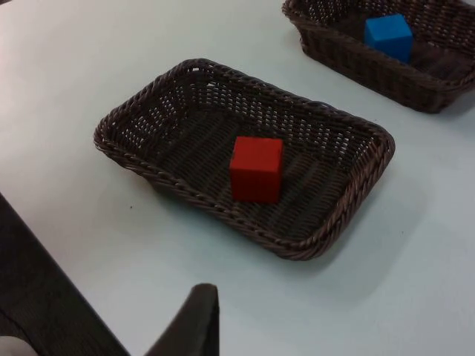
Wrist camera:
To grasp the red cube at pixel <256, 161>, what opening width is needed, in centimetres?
Just about 5.1 centimetres.
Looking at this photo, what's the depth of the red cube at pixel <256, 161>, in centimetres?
The red cube at pixel <256, 161> sits about 45.8 centimetres away.
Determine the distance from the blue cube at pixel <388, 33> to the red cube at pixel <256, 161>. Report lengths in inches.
Straight line: 11.1 inches.
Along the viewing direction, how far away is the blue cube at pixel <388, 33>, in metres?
Depth: 0.593 metres.
